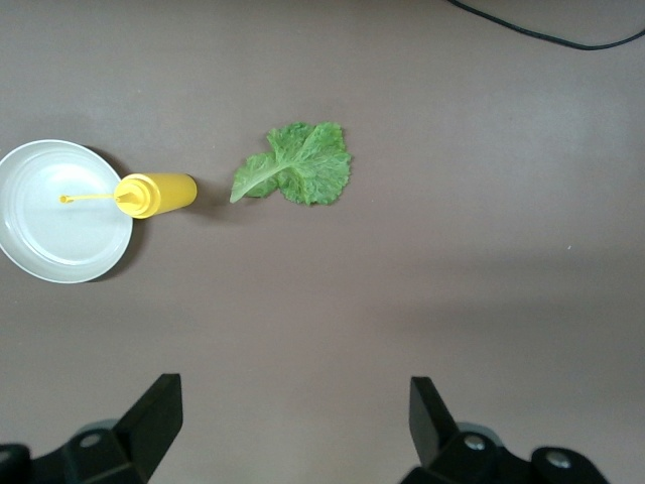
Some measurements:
Using pixel coordinates with the origin at the top-left corner, does the yellow mustard bottle at (156, 195) have a larger x value than the green lettuce leaf at (294, 164)?
Answer:
no
Which direction, right or left in the image, do you nudge the green lettuce leaf at (294, 164) to move it farther from the yellow mustard bottle at (156, 195)?
Answer:
right
